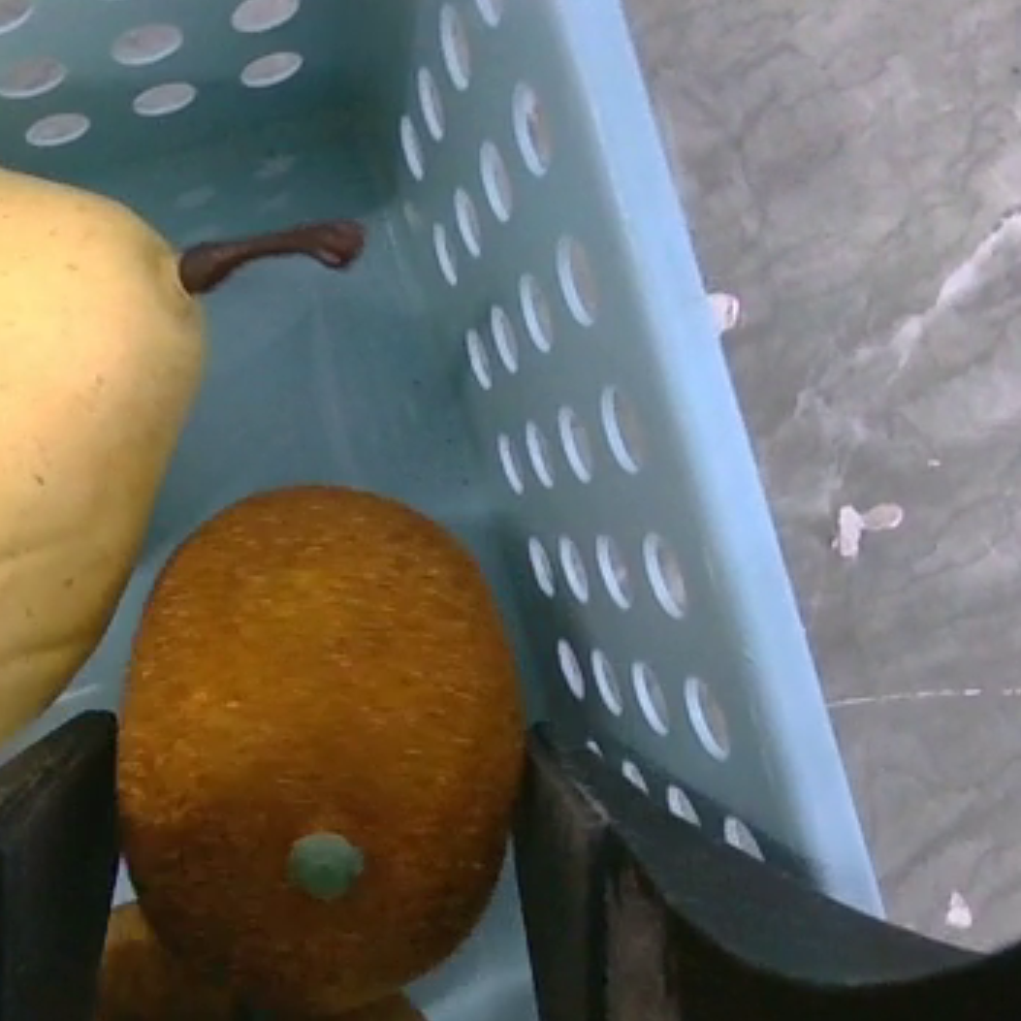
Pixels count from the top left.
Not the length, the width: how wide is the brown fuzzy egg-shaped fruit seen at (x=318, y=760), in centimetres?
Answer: 4.3 cm.
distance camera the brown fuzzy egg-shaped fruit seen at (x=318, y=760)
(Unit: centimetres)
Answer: 11.2 cm.
